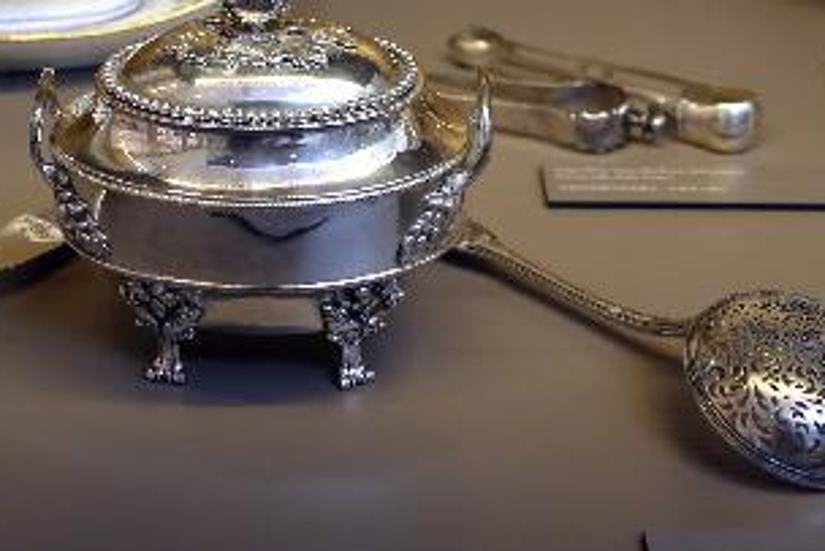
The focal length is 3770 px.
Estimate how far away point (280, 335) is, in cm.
127.5
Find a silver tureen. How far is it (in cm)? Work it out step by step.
Location: (261, 172)
Edge pixels: (33, 161), (478, 172)
Size in pixels = sqrt((478 - 33)**2 + (172 - 161)**2) = 445 px
True size ~ 14.6 cm
Distance = focal length * true size / size in pixels = 3770 * 14.6 / 445 = 123.7 cm
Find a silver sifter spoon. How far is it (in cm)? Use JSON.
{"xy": [755, 373], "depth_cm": 121.4}
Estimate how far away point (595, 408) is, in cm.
125.6
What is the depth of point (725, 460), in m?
1.223
